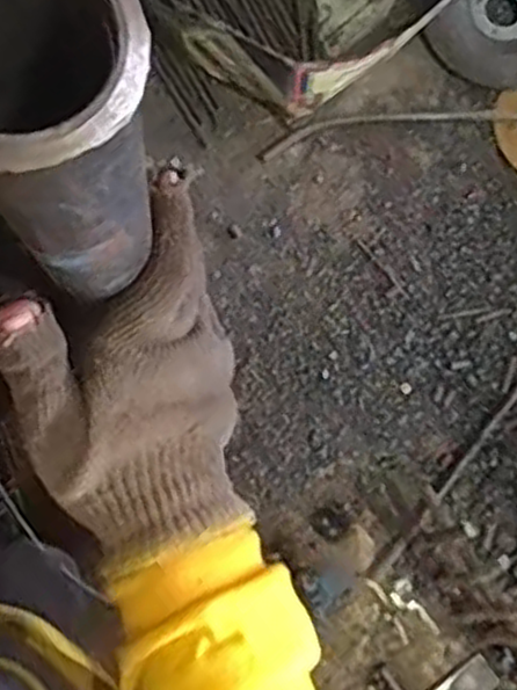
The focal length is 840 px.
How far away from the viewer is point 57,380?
348 millimetres

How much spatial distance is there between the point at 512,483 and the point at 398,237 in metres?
0.144

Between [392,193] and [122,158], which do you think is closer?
[122,158]

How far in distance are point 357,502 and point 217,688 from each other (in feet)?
0.486

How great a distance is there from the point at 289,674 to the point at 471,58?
1.133 ft

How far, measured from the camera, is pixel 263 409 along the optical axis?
1.531 ft

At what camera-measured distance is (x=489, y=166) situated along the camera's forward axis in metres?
0.487

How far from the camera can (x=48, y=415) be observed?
0.347 metres

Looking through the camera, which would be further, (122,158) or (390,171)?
(390,171)

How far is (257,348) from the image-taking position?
47.0cm

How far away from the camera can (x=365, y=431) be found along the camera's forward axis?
469 millimetres

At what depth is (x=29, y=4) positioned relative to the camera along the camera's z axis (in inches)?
7.85

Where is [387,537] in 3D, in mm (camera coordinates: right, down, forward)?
(67, 97, 462)

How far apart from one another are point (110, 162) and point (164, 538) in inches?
7.47

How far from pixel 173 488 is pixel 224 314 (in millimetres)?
134

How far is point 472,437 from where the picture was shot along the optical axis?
470 mm

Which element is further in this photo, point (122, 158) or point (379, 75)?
point (379, 75)

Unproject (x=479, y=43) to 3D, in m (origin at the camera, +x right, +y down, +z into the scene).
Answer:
(0.134, -0.181, 0.487)

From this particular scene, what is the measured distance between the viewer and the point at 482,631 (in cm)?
45.9

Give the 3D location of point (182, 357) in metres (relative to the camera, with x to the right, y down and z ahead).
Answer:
(-0.033, 0.004, 0.372)

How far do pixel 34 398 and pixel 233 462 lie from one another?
0.145m
